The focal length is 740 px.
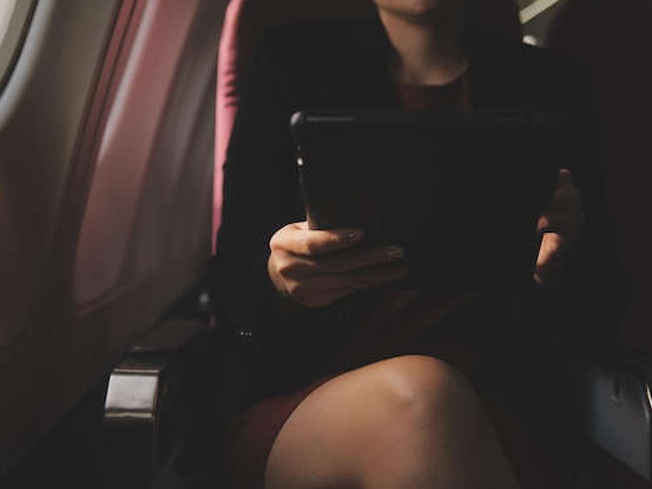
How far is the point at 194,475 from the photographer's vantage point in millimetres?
1099

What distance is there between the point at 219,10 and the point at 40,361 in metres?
1.51

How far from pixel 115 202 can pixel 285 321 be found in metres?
1.31

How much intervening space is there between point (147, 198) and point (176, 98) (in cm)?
38

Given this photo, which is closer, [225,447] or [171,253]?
[225,447]

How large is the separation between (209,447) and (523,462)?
0.45 metres

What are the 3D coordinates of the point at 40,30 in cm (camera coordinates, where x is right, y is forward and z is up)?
(-57, 145, 42)

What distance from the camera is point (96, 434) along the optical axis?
6.55 ft

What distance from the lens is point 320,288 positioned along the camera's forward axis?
0.93 meters

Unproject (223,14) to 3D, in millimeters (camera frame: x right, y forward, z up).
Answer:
(-375, 2685, 841)

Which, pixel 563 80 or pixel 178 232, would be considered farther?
pixel 178 232

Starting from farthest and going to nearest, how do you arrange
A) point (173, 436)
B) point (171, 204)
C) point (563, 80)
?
point (171, 204) → point (563, 80) → point (173, 436)

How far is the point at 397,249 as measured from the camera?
2.81 feet

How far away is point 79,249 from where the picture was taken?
1890 millimetres

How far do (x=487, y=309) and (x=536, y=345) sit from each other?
97 millimetres

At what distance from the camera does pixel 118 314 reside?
2.36m

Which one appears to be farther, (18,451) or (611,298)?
(18,451)

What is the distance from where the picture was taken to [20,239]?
4.87 ft

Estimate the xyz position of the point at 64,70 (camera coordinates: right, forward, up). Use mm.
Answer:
(-559, 1563, 372)

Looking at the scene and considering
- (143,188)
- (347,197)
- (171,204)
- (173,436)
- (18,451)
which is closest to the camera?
(347,197)

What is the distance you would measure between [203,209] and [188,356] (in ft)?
9.40

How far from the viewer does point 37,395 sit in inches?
63.9

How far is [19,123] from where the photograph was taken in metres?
1.42
